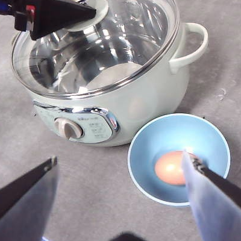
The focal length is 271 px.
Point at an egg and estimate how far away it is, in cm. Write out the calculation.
Location: (169, 167)
Opposite edges: (168, 152), (170, 183)
Apparent size = √((170 − 168)² + (183 − 152)²) = 31 px
True size ≈ 3.9 cm
Distance from the camera = focal length × true size / apparent size = 271 × 3.9 / 31 = 34.1 cm
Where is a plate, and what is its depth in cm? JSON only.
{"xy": [208, 136], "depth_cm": 34.8}
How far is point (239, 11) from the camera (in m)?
0.526
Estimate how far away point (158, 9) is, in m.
0.392
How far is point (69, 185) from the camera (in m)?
0.398
